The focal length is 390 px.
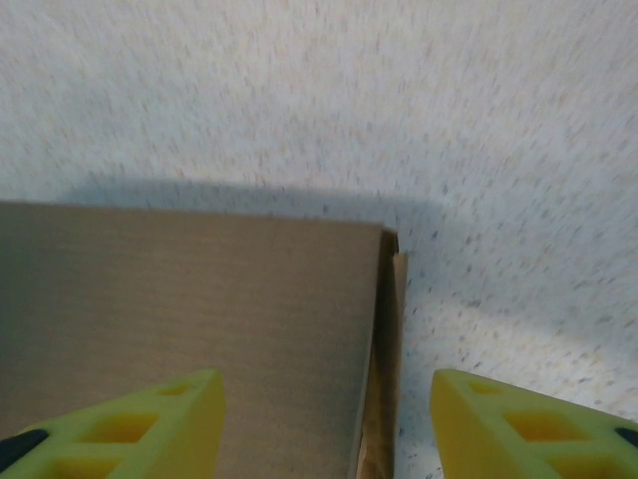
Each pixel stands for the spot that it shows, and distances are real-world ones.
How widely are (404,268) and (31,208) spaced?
0.717 feet

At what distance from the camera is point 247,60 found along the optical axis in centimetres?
31.9

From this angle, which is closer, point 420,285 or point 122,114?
point 420,285

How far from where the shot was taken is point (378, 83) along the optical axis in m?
0.287

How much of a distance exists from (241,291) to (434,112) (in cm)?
18.5

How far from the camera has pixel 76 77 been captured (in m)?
0.349

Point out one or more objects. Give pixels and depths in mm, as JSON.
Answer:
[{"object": "box", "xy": [199, 319], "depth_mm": 180}]

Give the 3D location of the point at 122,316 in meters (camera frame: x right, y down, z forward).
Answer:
(-0.095, 0.035, 0.187)

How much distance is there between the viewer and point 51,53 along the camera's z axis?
1.202ft

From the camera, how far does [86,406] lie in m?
0.170

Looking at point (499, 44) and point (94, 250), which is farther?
point (499, 44)

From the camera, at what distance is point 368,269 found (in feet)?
0.587

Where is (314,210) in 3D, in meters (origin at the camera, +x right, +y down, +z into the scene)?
(-0.004, -0.022, 0.262)

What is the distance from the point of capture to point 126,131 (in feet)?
1.037

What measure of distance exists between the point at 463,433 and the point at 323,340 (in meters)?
0.099

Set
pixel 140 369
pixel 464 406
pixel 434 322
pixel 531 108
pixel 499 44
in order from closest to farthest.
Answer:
1. pixel 464 406
2. pixel 140 369
3. pixel 434 322
4. pixel 531 108
5. pixel 499 44

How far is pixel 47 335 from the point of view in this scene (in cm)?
18.8

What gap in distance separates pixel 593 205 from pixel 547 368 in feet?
0.334
